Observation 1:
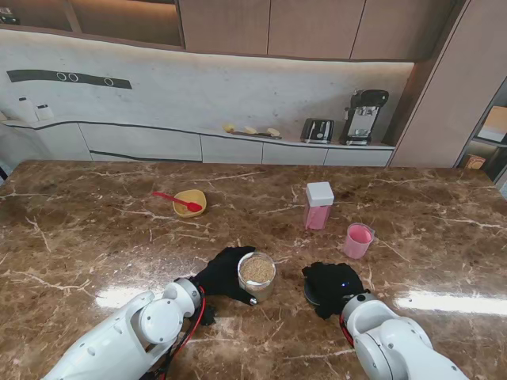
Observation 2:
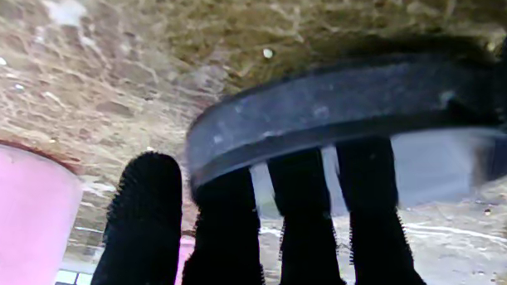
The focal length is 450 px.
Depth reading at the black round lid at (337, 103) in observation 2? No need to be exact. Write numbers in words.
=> Eight centimetres.
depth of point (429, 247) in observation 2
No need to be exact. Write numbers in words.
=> Twenty-four centimetres.
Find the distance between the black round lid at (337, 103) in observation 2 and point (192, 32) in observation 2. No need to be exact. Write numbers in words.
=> Five centimetres.
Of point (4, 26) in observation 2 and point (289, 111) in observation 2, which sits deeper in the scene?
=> Point (4, 26) in observation 2.
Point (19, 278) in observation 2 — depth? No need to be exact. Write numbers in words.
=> Eighteen centimetres.
